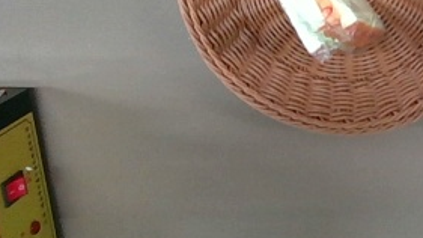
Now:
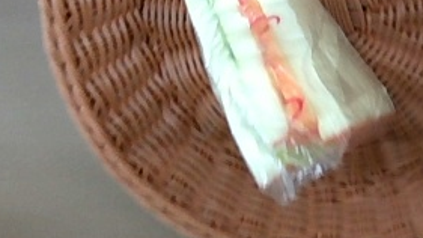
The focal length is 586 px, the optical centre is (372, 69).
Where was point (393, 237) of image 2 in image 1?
[384, 109]
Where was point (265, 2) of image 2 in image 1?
out of view
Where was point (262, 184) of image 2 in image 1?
[311, 52]
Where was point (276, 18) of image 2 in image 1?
out of view
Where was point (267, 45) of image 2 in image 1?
out of view
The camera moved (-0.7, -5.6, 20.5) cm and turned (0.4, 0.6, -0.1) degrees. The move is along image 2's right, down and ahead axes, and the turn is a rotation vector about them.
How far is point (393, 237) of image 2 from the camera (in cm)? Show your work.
Match in image 1: (384, 109)
Lens distortion: small
Corrected for the turn = (384, 109) rotated by (-0.4, -0.6, 0.1) degrees = (378, 113)
Shift in y = 113 − 237 = -124 px
Pixels from centre = 113 − 69 = 44 px
Depth = (focal length × move down − pixels from centre × move ahead) / shift = (586 × (-5.6) − 44 × 20.5) / (-124) = (-3281.6 − 902) / (-124) = -4183.6 / (-124) = 33.7 cm
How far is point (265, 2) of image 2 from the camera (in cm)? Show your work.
Match in image 1: out of view, so can't triangulate
Depth by eye ≈ 26.3 cm
